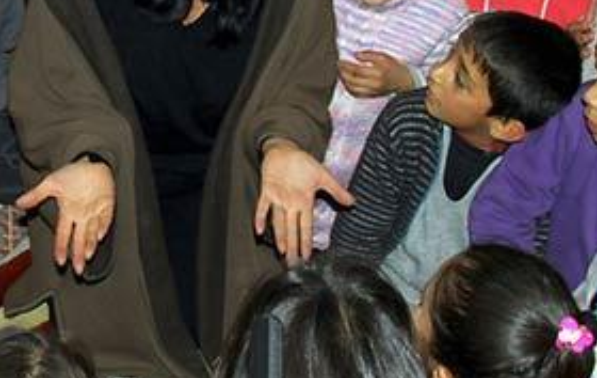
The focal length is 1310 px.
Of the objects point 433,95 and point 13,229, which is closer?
point 433,95

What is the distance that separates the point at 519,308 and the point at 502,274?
3.1 inches

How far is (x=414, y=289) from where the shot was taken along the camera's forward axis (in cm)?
324

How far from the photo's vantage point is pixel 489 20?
305cm

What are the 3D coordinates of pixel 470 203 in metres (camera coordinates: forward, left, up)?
(3.12, -0.40, -0.03)

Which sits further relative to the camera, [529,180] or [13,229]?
[13,229]

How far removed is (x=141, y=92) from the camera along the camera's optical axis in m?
2.81

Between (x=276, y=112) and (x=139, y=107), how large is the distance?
0.30 meters

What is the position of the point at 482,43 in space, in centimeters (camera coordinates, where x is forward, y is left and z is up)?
(301, -42, 33)

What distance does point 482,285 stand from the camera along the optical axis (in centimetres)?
244

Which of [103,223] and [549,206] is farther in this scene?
[549,206]

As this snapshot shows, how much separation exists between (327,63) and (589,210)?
66 cm

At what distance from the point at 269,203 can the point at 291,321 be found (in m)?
0.69

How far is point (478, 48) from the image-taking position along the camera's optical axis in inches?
119

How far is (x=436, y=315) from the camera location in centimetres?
249

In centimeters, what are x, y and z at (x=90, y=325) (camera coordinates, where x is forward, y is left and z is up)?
(291, 46, -30)

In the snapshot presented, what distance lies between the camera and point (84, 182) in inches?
99.3

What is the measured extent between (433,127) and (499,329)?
0.79 m

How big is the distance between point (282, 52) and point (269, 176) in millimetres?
345

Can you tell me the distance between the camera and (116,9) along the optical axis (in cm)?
277

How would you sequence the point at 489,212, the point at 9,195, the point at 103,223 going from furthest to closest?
1. the point at 9,195
2. the point at 489,212
3. the point at 103,223

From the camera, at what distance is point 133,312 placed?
2.87m

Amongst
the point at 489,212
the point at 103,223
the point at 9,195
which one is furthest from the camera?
the point at 9,195
